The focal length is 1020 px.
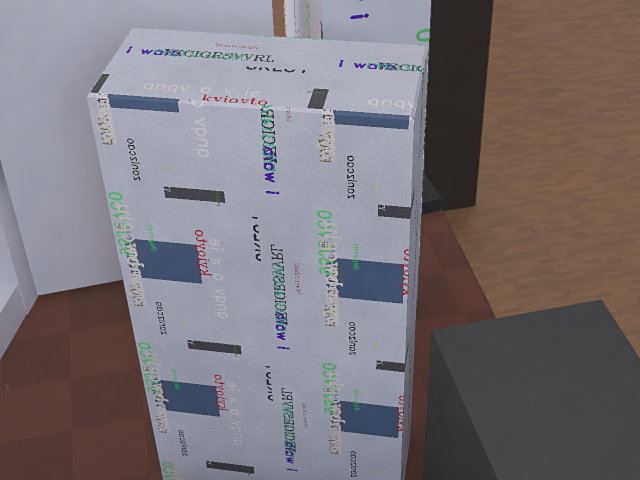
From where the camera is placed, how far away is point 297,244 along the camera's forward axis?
0.935 ft

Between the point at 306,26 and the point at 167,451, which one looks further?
the point at 306,26

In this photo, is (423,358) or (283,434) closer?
(283,434)

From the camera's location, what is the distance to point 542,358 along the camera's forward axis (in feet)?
0.990

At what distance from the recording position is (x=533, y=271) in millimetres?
1868

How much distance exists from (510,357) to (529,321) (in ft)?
0.056

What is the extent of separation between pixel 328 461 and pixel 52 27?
18.6 centimetres

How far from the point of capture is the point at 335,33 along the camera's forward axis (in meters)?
0.351

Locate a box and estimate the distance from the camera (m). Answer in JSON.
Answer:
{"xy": [268, 246], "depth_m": 0.287}

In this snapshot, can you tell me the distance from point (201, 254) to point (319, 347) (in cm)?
4.7

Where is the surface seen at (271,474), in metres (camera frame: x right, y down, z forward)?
(-0.017, 0.081, 0.354)

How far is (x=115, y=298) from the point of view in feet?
1.478

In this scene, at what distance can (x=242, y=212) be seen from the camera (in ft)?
0.922

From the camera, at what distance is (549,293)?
1821 millimetres

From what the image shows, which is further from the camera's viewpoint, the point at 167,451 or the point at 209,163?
the point at 167,451

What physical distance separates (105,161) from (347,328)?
8.5 cm

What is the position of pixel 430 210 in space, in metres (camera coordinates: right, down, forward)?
(0.053, -0.014, 0.491)

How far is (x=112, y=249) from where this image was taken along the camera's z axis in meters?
0.444
